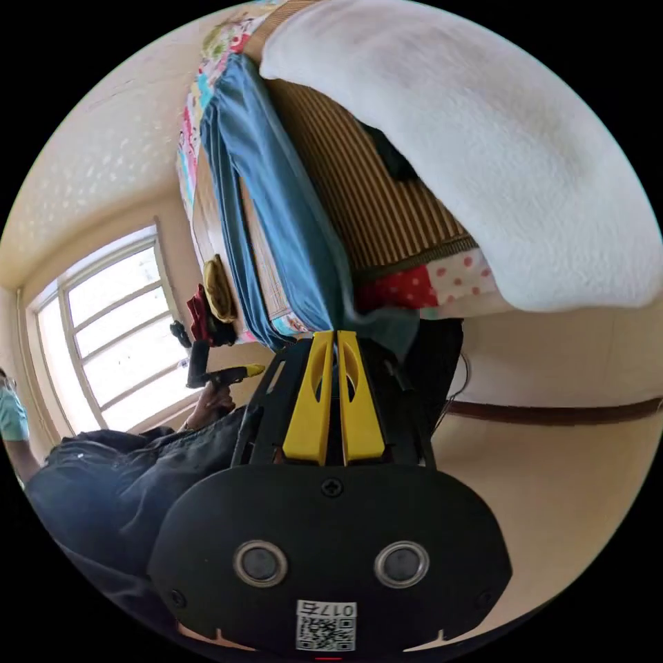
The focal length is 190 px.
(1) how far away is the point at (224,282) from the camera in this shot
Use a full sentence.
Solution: The point at (224,282) has a depth from the camera of 26.8 inches.
